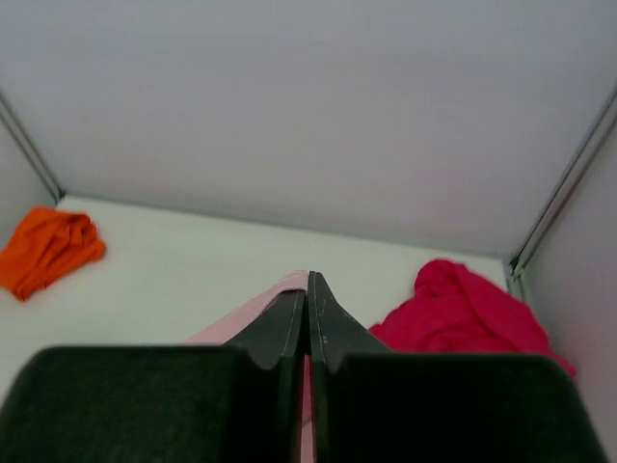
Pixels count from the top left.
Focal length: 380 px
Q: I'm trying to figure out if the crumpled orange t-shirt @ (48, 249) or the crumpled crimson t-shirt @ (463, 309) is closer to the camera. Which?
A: The crumpled crimson t-shirt
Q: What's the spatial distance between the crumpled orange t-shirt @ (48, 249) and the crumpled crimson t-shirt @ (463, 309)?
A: 0.844 metres
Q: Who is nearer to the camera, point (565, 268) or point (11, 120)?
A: Point (565, 268)
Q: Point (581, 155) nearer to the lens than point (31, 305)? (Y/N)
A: Y
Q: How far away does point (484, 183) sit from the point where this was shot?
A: 0.730 metres
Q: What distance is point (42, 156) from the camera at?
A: 0.933 metres
